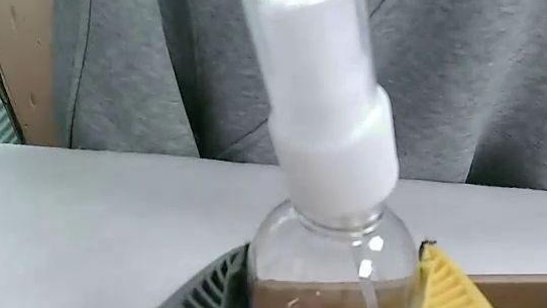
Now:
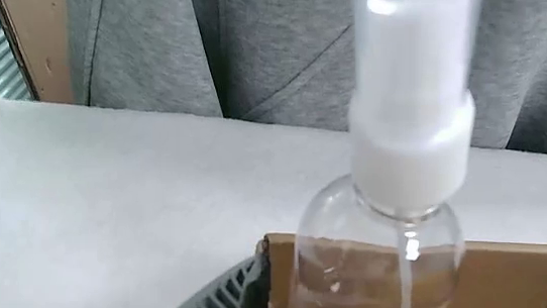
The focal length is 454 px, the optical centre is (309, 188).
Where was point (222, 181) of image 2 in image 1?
[197, 218]
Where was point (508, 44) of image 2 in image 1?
[457, 91]
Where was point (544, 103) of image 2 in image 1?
[499, 142]
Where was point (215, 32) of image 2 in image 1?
[191, 80]
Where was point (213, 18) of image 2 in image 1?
[189, 68]
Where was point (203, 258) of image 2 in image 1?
hidden
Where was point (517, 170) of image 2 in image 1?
[476, 203]
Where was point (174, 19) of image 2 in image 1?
[151, 70]
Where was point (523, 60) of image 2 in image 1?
[472, 104]
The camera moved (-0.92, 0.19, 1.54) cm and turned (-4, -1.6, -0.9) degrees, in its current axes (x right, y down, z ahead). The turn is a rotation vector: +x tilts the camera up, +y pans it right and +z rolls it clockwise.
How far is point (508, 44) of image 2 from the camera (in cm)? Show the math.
Match in image 1: (457, 91)
Lens distortion: small
Corrected for the turn = (457, 91) rotated by (4, 1.6, 0.9) degrees = (476, 59)
Parallax in x = 476 - 508 = -32 px
Pixels from centre = 476 - 309 = 167 px
Depth = (focal length * move right - pixels from centre * move ahead) / parallax = (454 * (-0.92) - 167 * 1.54) / (-32) = (-417.68 - 257.18) / (-32) = -674.86 / (-32) = 21.1 cm
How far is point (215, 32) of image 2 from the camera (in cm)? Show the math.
Match in image 1: (191, 80)
Lens distortion: small
Corrected for the turn = (191, 80) rotated by (4, 1.6, 0.9) degrees = (204, 45)
Parallax in y = 45 - 32 = 13 px
Pixels from centre = 45 - 188 = -143 px
Depth = (focal length * move down - pixels from centre * move ahead) / parallax = (454 * 0.19 - (-143) * 1.54) / 13 = (86.26 - (-220.22)) / 13 = 306.48 / 13 = 23.6 cm
